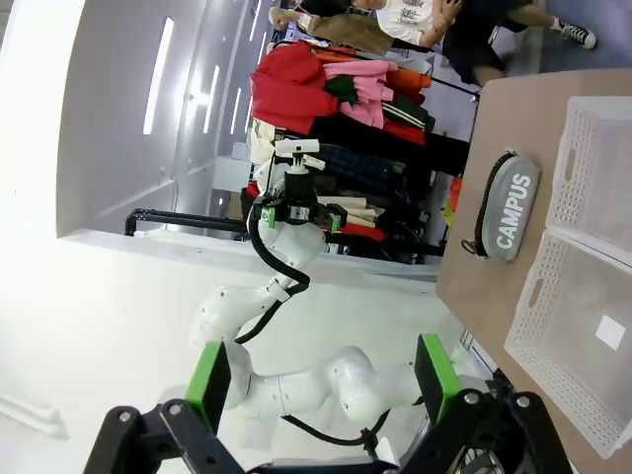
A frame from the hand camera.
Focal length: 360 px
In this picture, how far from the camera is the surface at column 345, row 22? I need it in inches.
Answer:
94.5 inches
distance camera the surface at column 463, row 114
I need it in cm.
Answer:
232.8 centimetres
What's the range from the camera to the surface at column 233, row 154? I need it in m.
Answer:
6.088 metres
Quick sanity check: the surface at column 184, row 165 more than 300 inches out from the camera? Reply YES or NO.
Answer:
NO
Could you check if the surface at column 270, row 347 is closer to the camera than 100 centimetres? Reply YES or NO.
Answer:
NO
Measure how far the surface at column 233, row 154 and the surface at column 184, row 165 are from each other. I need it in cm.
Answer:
212.8 centimetres
